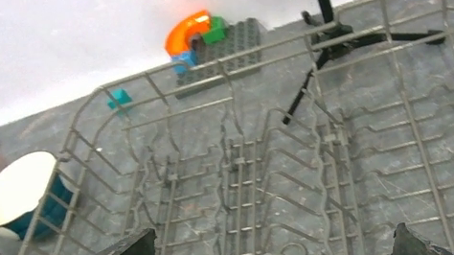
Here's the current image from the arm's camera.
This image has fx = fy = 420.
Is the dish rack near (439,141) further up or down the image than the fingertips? Up.
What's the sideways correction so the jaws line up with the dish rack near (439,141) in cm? 15.6 centimetres right.
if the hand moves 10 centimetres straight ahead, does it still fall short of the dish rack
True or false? True.
